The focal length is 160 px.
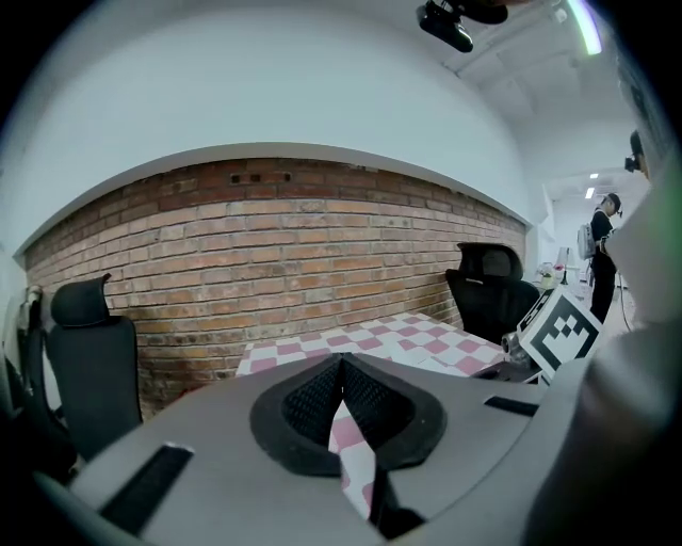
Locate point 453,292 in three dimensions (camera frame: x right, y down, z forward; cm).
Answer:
(64.8, 11.0, 81.7)

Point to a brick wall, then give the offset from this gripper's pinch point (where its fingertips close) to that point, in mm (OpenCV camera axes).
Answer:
(319, 223), offset (-93, -248, 491)

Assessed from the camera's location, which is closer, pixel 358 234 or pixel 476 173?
pixel 358 234

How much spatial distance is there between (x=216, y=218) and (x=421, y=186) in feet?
3.15

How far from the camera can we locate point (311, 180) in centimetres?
57.3

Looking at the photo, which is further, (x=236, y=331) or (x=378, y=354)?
(x=236, y=331)

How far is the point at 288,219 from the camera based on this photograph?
0.56 meters

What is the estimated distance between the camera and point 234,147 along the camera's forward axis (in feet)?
1.21

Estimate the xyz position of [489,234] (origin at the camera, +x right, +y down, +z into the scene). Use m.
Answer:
(1.263, -0.338, 1.061)

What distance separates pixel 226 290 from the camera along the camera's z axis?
511 millimetres

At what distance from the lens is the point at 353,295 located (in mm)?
677

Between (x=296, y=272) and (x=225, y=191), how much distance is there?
0.41 meters

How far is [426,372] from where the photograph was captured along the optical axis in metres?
0.07

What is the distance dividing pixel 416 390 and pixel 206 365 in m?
0.80

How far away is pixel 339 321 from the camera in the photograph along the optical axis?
667mm

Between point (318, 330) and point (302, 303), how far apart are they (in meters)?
0.13

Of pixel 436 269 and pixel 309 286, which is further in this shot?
pixel 436 269

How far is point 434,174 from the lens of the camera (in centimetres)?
62.6

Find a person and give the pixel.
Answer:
(605, 234)
